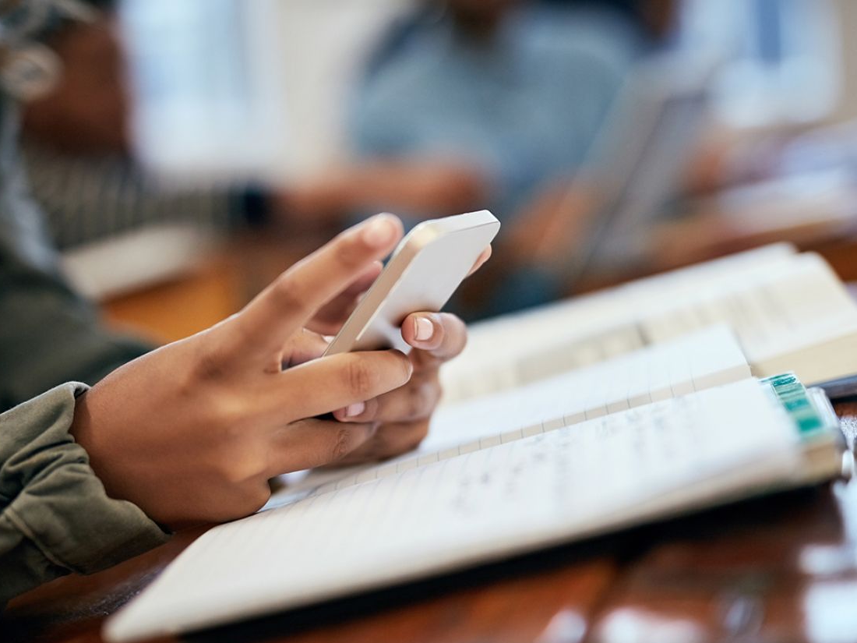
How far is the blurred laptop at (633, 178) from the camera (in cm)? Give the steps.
Endpoints: (699, 54), (574, 278)
True size: about 33.0 cm
Apparent size = sqrt((699 - 574)^2 + (278 - 54)^2) = 257 px
Focal length: about 980 px
Depth = focal length * true size / apparent size = 980 * 33.0 / 257 = 125.8 cm
